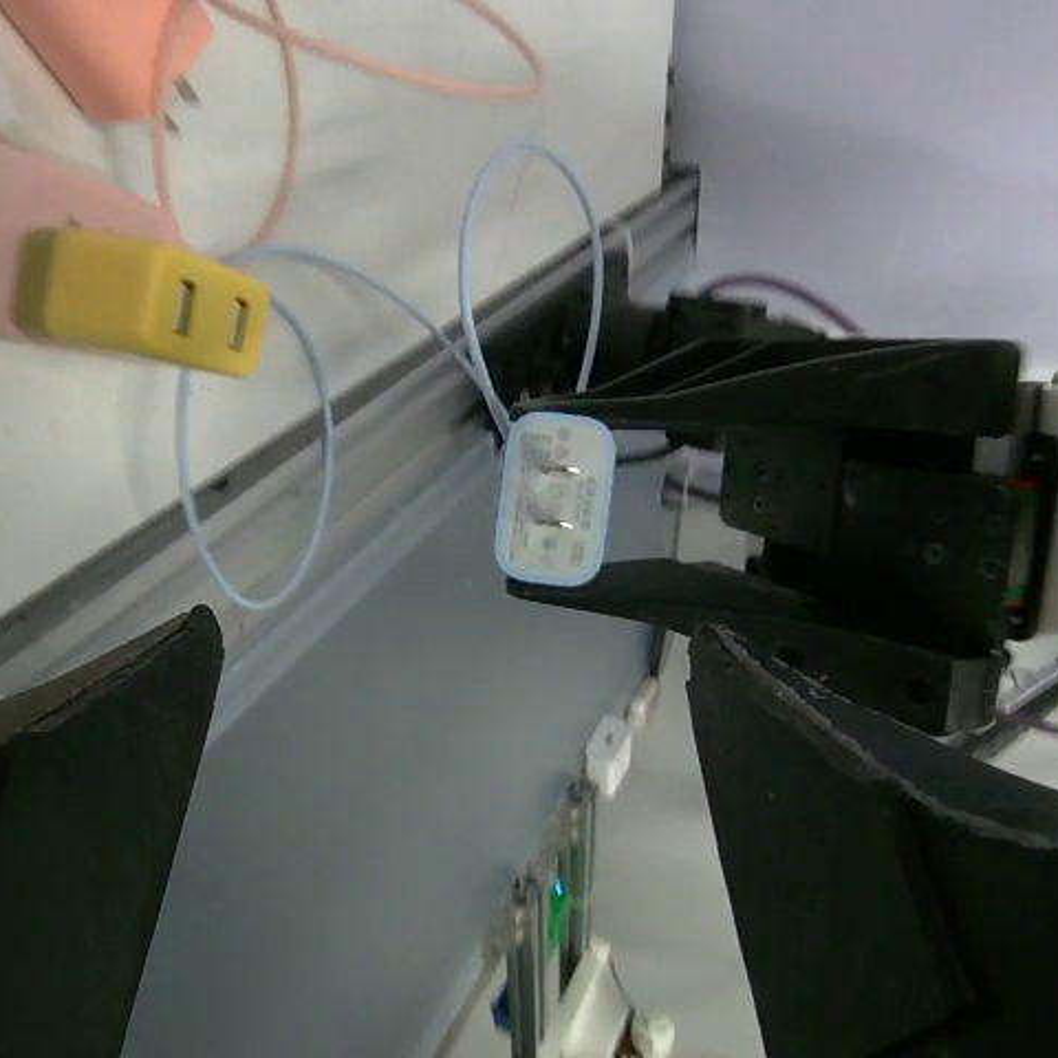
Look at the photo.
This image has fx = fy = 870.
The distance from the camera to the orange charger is 21.4 cm.
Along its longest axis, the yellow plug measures 5.8 cm.
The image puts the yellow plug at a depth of 19.3 cm.
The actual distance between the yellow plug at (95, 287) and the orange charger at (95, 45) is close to 7.1 cm.
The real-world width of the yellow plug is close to 2.5 cm.
